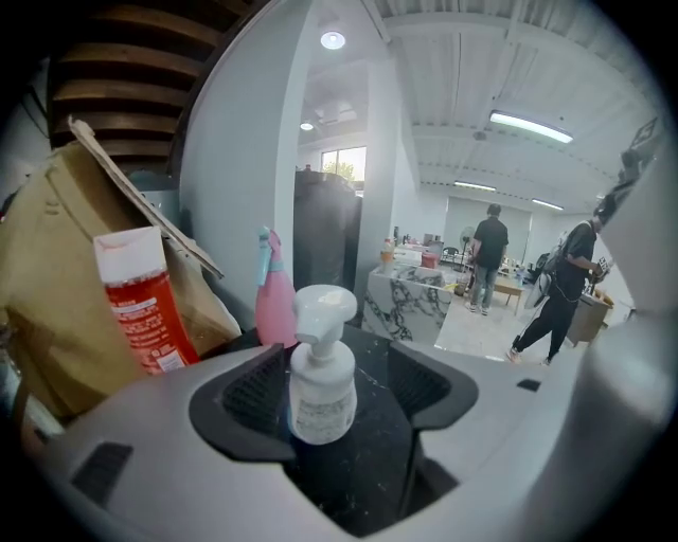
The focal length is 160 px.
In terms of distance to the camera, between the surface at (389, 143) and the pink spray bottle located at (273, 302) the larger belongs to the surface at (389, 143).
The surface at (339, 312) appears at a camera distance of 3.2 inches.
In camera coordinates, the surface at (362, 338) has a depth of 11.8 inches.
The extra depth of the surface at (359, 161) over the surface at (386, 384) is 155.6 inches.
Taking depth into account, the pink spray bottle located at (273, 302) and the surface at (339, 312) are 7.6 inches apart.
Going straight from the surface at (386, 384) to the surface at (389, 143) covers 56.7 inches.
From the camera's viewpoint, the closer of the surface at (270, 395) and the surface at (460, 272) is the surface at (270, 395).
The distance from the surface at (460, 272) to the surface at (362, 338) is 236.6 inches.
